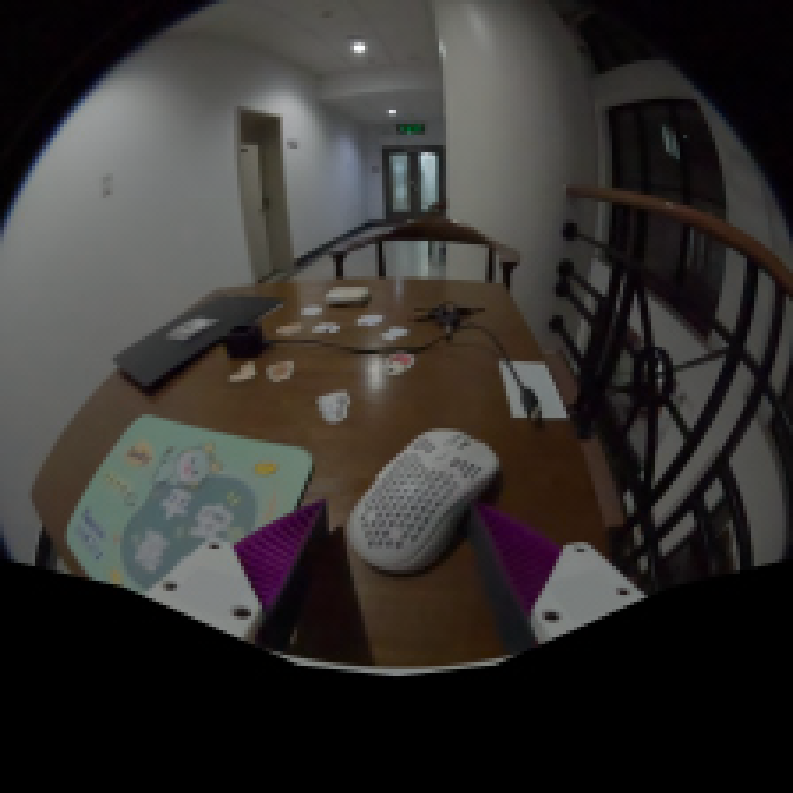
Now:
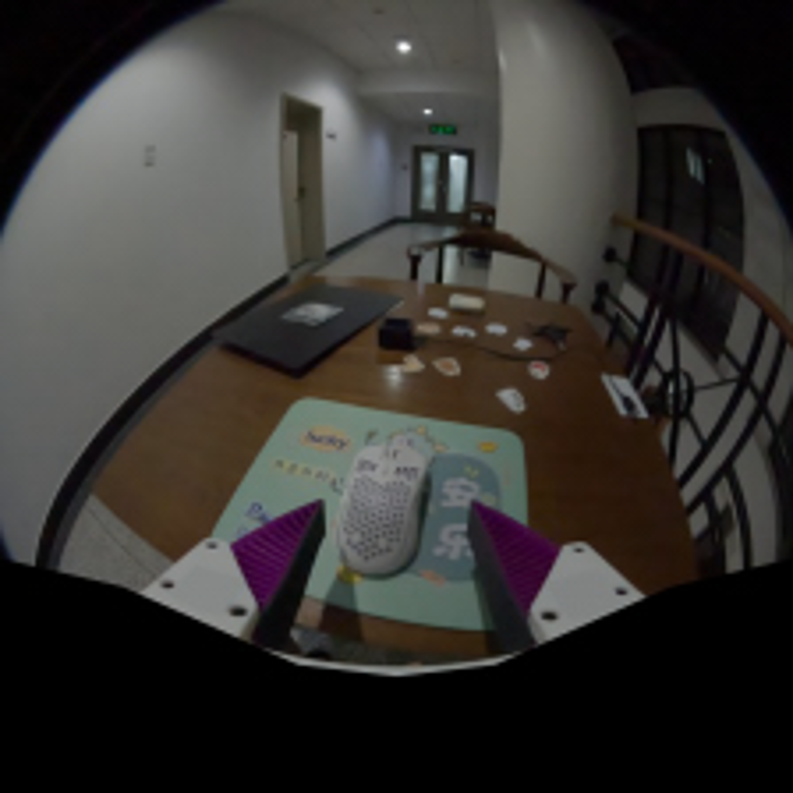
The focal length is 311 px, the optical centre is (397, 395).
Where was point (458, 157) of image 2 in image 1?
[428, 155]
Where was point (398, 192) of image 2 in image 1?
[370, 196]
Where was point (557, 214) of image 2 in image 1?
[507, 194]
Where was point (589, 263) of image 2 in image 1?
[547, 243]
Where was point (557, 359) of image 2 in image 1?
[434, 347]
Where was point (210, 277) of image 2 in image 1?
[173, 297]
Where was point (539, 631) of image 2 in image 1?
on the gripper
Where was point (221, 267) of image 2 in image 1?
[183, 285]
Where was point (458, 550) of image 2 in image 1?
hidden
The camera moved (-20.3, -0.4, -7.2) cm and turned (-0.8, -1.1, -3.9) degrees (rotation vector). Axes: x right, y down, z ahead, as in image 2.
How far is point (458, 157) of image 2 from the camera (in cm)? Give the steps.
Match in image 1: (428, 155)
Lens distortion: too large to triangulate
Depth by eye ≈ 502.4 cm
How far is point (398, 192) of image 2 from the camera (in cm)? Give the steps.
Match in image 1: (370, 196)
Lens distortion: too large to triangulate
Depth by eye ≈ 587.9 cm
